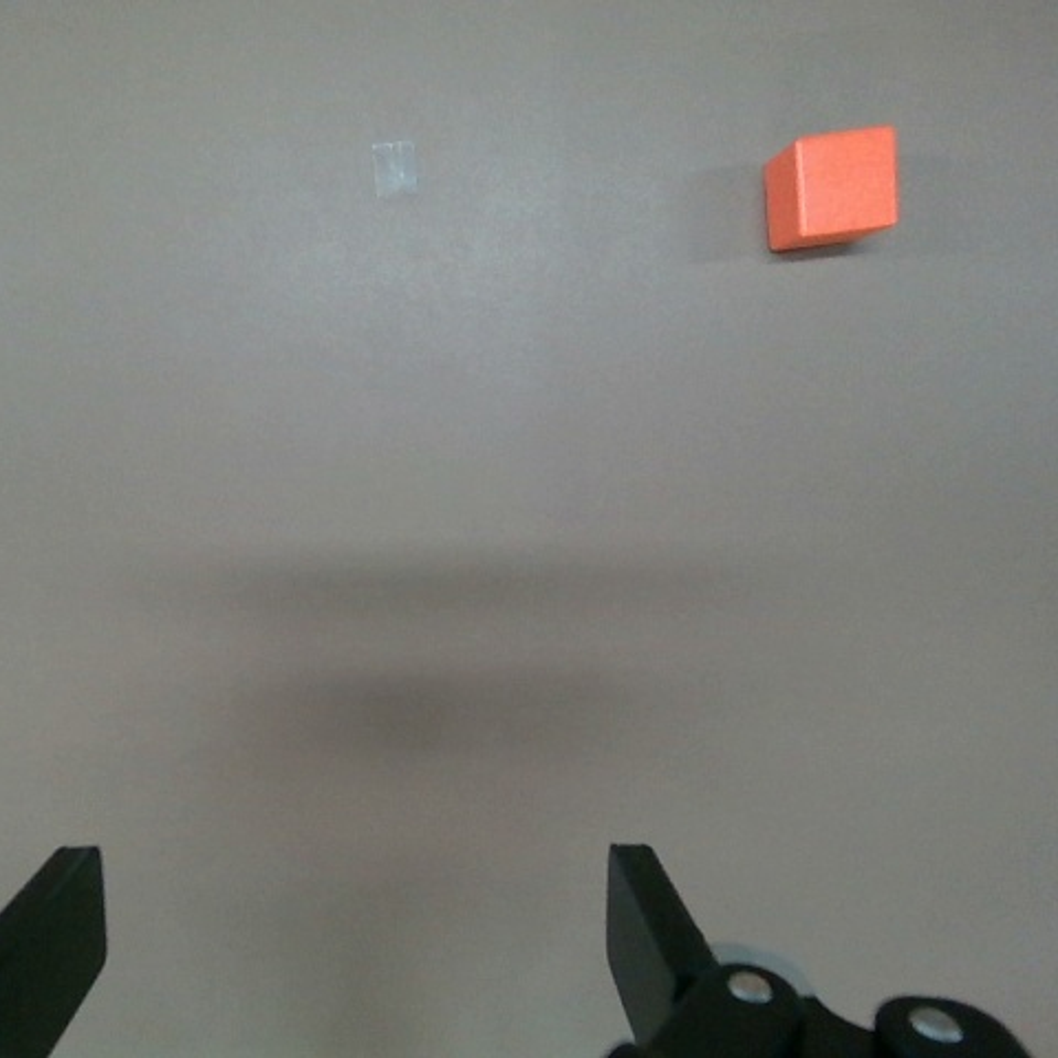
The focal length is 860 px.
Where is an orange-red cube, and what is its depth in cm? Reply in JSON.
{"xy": [829, 186], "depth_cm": 44.5}
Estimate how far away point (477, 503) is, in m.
0.525
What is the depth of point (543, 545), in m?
0.527
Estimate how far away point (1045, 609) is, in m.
0.515
